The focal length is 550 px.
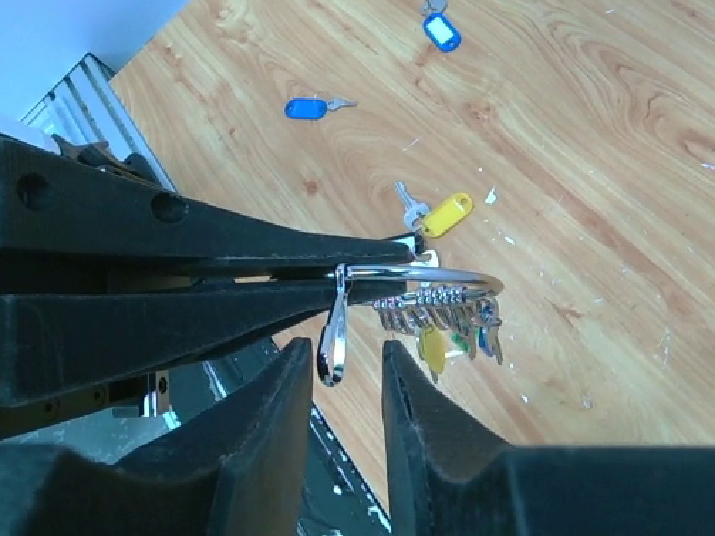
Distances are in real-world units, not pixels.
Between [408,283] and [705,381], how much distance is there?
11.16 inches

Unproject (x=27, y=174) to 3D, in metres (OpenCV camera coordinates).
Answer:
(-0.066, -0.019, 0.112)

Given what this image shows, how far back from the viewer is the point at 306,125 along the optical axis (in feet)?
1.855

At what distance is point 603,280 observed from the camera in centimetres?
40.7

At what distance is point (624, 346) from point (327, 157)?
1.033ft

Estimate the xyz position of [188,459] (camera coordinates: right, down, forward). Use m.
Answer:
(-0.022, 0.025, 0.071)

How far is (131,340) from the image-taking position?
12.9 cm

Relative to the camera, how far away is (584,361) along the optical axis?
15.55 inches

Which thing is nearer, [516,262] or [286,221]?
[516,262]

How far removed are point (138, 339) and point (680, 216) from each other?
0.398 metres

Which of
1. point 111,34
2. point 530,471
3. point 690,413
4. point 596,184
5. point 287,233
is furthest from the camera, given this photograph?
point 111,34

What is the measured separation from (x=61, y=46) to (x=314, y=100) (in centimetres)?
39.2

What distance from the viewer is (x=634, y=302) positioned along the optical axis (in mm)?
394

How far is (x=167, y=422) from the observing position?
51.7 cm

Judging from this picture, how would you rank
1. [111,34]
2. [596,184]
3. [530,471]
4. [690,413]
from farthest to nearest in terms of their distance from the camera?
[111,34], [596,184], [690,413], [530,471]

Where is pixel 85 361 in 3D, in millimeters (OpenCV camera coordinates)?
(-58, 20, 119)

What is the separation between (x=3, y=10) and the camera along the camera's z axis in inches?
26.03

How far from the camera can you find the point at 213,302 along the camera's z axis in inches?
5.73

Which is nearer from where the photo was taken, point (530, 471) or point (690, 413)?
point (530, 471)

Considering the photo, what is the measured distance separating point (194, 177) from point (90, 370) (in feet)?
1.693

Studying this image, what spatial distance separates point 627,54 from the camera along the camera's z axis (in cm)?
45.3

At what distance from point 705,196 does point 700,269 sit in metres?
0.056

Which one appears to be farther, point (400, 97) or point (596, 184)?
point (400, 97)
